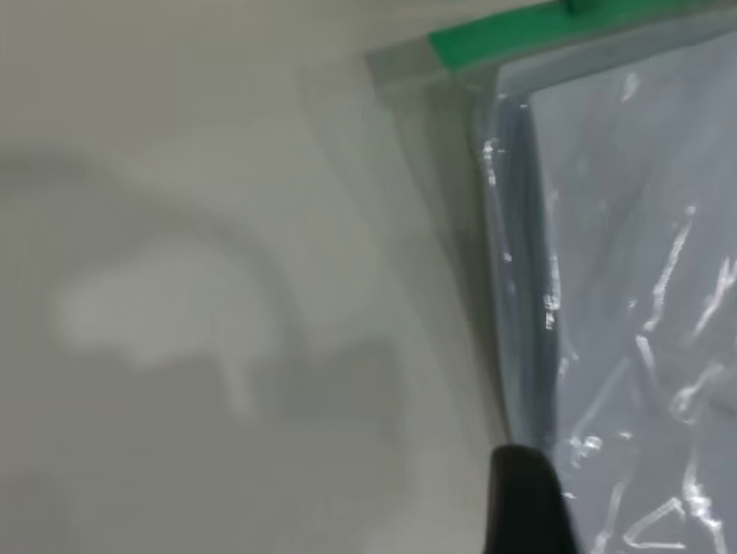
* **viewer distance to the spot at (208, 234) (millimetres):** 222
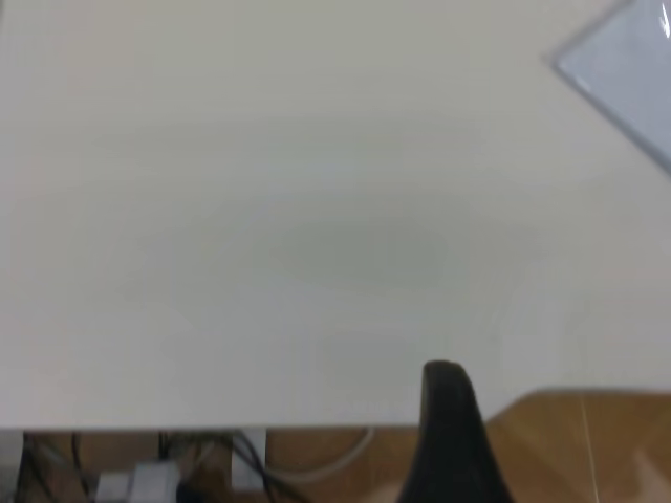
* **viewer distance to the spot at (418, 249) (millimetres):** 485
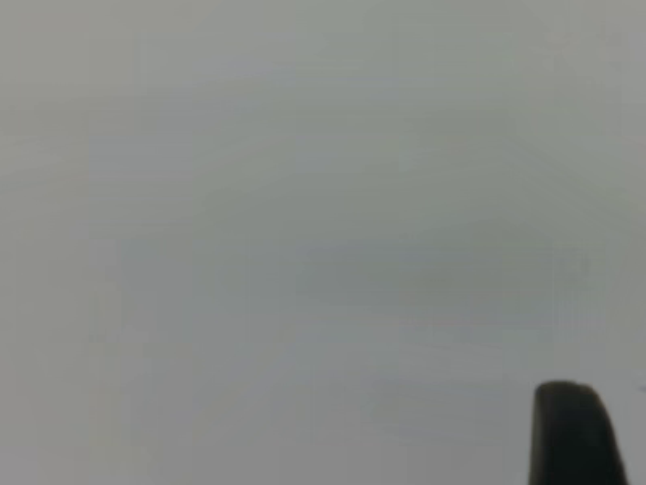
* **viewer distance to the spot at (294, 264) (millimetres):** 495
